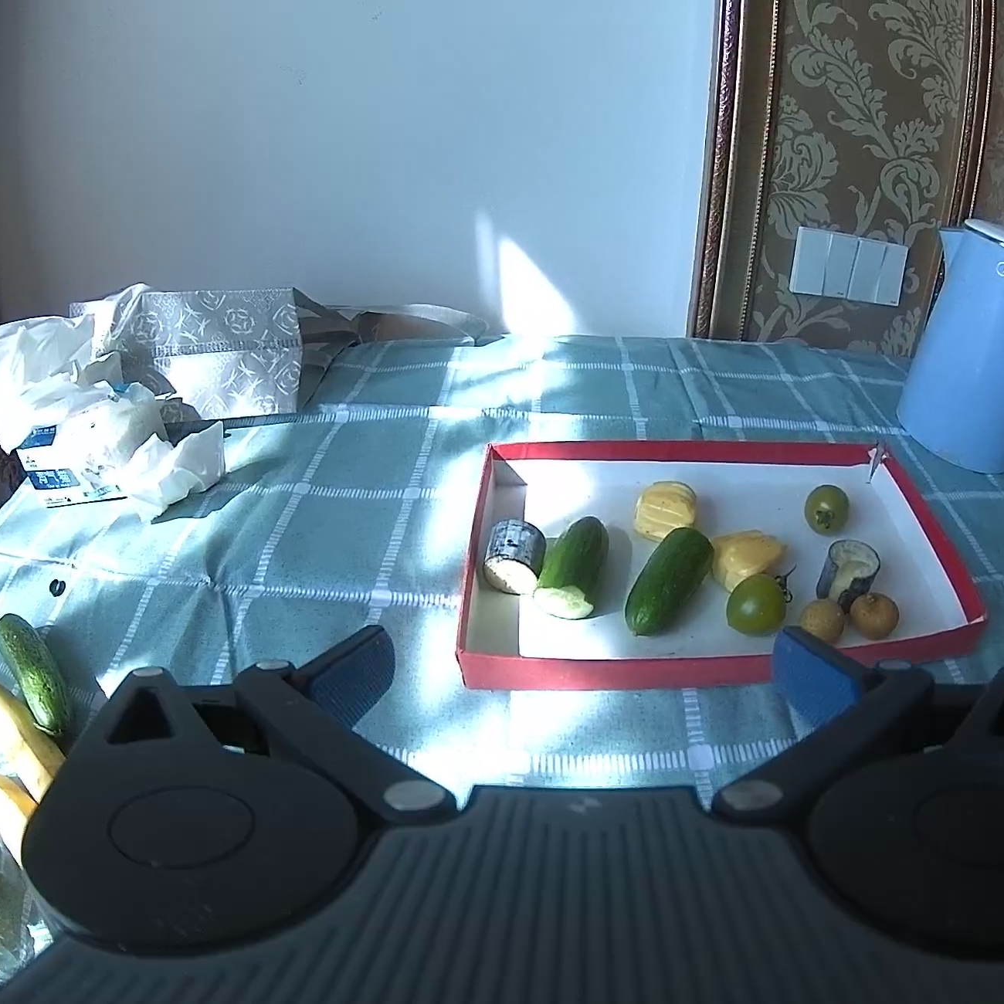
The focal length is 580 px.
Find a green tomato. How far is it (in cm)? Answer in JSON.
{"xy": [758, 601], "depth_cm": 30.5}
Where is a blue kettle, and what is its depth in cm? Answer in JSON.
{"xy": [973, 402], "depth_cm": 45.3}
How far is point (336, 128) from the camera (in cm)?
59.0
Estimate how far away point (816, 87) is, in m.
0.524
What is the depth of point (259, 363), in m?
0.470
